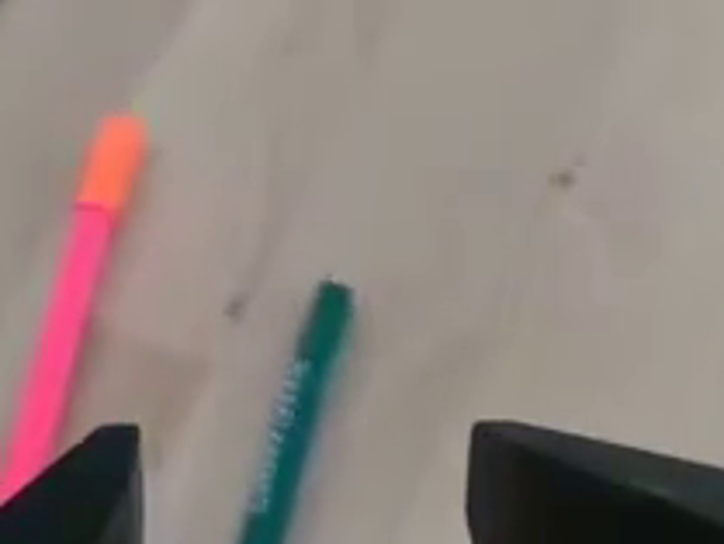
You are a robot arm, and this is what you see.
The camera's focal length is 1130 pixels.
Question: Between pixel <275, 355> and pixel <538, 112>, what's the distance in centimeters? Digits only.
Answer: 8.3

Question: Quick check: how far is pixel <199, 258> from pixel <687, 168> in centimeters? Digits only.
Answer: 10.7

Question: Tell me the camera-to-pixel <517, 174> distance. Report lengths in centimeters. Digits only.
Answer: 24.9

